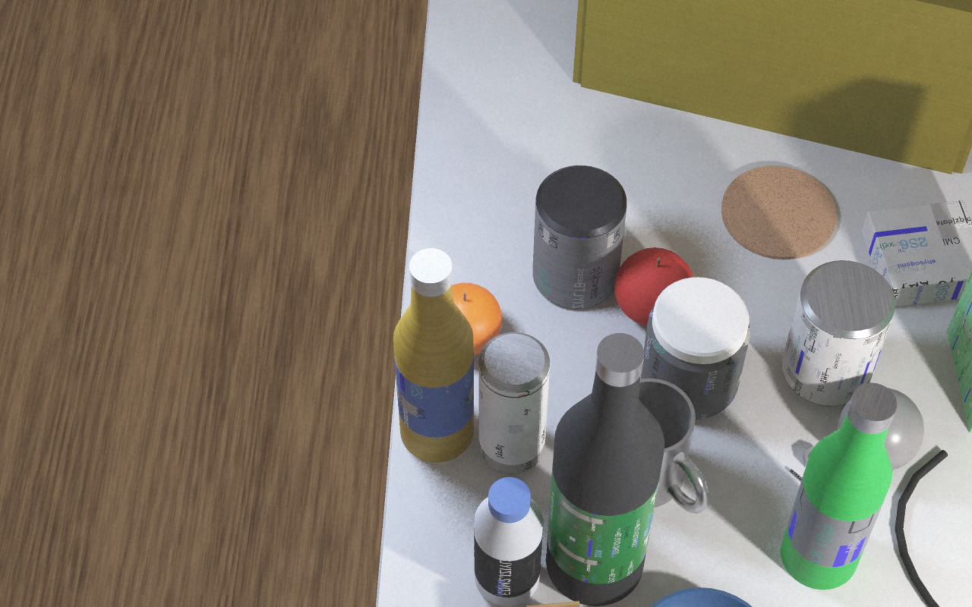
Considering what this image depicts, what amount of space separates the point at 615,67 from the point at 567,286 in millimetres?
246

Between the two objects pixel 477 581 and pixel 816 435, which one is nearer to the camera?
pixel 477 581

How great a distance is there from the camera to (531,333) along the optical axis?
148.8cm

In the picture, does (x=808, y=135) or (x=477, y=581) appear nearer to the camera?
(x=477, y=581)

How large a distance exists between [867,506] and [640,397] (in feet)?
0.686

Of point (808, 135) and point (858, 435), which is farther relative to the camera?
point (808, 135)

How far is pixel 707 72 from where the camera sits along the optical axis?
157.4cm

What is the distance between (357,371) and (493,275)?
875mm

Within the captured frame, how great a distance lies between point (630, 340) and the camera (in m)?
1.127

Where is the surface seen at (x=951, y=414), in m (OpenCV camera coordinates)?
(0.381, 0.091, 1.446)

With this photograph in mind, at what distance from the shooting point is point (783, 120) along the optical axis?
159.5 cm

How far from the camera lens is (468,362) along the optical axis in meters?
1.324

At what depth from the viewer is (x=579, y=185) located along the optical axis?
1.438m

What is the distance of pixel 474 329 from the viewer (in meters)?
1.434

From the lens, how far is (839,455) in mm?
1226

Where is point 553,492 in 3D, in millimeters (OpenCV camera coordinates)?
(48, 135, 1258)

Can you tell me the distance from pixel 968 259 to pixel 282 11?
1495 mm
